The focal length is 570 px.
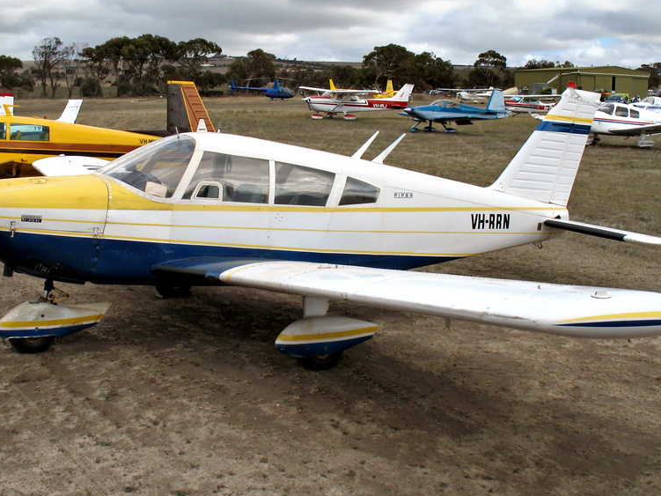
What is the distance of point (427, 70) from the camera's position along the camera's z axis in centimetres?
7489

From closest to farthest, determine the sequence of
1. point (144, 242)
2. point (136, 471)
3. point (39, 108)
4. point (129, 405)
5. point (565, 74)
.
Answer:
point (136, 471), point (129, 405), point (144, 242), point (39, 108), point (565, 74)

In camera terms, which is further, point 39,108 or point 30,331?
point 39,108

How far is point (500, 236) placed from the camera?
6247 millimetres

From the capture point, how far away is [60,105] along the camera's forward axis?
41.7m

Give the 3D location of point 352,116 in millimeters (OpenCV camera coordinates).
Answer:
(1354, -8172, 35571)

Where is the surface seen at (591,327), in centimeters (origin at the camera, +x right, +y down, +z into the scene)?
(149, 45, 335)

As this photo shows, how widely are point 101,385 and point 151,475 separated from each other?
1.34m

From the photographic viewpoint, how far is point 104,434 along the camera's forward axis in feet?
12.8

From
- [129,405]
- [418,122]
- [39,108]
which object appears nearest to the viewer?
[129,405]

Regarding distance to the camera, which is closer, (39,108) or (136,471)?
(136,471)

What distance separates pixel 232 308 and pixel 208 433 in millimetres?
2549

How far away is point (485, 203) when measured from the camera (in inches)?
242

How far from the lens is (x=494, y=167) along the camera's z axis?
55.2 ft

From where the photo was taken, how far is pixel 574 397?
4818 millimetres

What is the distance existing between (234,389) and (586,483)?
8.47ft

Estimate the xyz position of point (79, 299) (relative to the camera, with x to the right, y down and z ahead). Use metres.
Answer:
(-2.84, 0.58, 6.45)

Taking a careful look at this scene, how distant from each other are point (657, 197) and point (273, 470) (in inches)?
495

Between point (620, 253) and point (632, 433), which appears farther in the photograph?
point (620, 253)

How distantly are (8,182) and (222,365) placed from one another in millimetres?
2527

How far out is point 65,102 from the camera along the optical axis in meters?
45.3

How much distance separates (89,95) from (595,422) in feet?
223

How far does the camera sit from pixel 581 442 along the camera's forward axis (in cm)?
419
